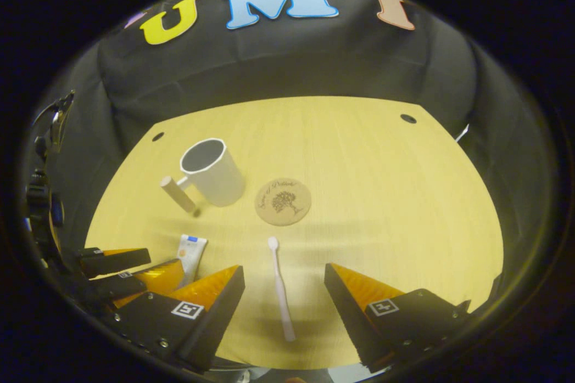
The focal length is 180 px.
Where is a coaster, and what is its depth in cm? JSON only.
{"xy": [283, 197], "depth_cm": 26.4}
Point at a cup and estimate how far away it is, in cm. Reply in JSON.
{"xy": [217, 167], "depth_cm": 20.3}
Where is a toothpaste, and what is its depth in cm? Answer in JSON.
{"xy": [190, 249], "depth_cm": 21.8}
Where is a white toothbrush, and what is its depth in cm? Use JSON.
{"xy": [288, 331], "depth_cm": 15.7}
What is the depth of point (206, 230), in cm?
25.4
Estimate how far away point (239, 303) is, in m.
0.19
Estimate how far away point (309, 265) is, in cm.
20.8
